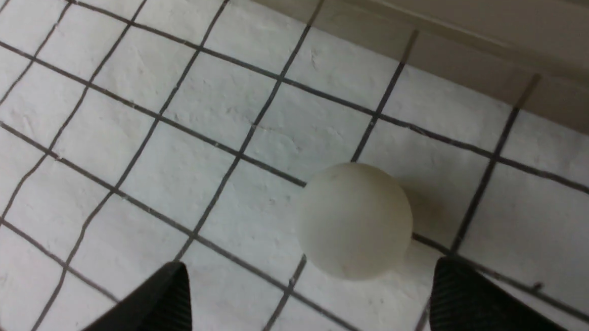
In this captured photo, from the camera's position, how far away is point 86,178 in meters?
0.23

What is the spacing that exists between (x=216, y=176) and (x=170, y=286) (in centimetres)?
11.0

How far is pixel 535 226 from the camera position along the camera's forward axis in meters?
0.17

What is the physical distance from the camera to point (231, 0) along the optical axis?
0.785ft

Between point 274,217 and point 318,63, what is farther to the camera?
point 318,63

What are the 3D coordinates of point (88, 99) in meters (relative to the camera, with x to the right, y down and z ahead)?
(-0.108, -0.035, 0.243)

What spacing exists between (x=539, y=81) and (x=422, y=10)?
5.8 centimetres

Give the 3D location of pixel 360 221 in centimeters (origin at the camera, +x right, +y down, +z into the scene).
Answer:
(2.2, 1.8, 15.2)

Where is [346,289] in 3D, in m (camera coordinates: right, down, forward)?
(0.020, 0.048, 0.175)

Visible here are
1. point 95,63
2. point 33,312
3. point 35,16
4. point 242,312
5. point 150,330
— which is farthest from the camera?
point 35,16

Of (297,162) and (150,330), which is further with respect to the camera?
(297,162)

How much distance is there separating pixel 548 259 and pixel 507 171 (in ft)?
0.12

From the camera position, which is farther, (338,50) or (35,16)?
(35,16)

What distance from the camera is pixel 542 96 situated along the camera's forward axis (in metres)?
0.18

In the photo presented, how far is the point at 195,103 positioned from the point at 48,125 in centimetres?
8.5

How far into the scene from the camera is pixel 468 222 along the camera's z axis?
172mm

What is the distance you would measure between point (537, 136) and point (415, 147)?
0.04m

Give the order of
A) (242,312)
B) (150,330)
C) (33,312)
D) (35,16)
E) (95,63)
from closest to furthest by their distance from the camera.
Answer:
(150,330), (242,312), (33,312), (95,63), (35,16)

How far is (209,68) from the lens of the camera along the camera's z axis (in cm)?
22.9

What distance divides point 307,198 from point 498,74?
0.10 metres

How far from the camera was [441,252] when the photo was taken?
0.561 feet

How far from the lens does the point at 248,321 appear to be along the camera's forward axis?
180 millimetres

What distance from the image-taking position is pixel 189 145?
8.53 inches
